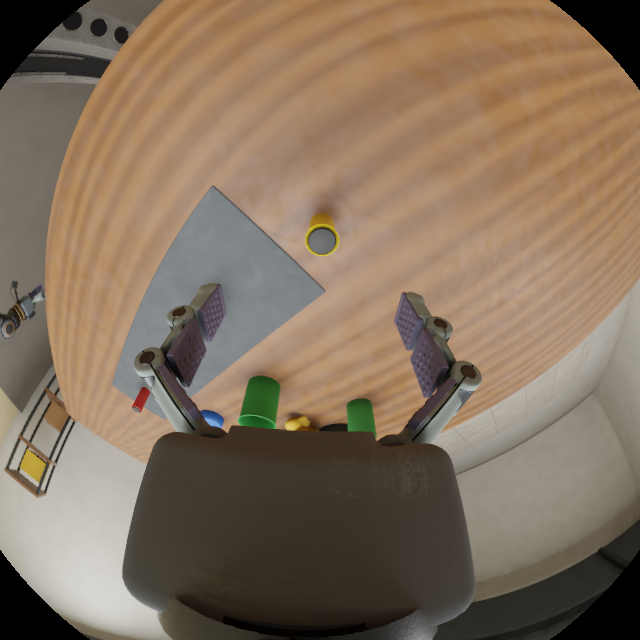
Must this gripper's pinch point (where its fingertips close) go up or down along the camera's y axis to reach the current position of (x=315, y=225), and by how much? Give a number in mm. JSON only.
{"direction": "up", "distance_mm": 74}

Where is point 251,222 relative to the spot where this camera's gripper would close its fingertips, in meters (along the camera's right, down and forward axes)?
(-0.075, -0.104, 0.116)

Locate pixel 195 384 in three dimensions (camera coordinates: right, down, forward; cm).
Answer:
(-26.8, 13.9, 45.0)

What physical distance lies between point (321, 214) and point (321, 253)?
0.062 metres

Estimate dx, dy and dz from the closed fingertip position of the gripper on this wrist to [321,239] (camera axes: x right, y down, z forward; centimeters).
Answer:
(0.7, -6.2, 6.7)

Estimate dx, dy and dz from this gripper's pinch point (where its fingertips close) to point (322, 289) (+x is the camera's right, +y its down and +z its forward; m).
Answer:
(0.009, -0.029, 0.172)

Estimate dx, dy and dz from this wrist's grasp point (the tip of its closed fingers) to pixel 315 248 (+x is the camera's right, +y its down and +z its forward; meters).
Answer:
(0.001, -0.055, 0.073)

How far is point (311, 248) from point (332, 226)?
0.032m

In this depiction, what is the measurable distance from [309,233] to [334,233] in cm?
2.3

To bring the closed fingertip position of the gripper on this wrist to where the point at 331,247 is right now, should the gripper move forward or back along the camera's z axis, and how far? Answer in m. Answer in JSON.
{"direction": "forward", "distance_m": 0.073}

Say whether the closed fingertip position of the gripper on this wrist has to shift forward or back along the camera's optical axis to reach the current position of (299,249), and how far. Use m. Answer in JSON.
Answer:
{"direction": "forward", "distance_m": 0.141}

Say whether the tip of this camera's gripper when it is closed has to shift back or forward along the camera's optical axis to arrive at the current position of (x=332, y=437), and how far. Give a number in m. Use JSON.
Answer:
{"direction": "back", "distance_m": 0.086}

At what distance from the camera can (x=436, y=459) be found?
0.044 meters

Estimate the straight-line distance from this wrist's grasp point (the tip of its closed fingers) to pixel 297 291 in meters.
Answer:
0.178

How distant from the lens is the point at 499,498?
3.055 m

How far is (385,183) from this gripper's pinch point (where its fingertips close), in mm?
186

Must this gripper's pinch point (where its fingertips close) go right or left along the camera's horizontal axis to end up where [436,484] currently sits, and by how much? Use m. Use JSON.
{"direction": "right", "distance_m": 0.031}

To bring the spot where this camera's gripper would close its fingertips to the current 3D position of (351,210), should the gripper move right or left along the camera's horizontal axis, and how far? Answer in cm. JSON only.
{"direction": "right", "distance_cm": 4.2}

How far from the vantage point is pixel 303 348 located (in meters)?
0.382

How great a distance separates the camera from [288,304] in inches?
12.85
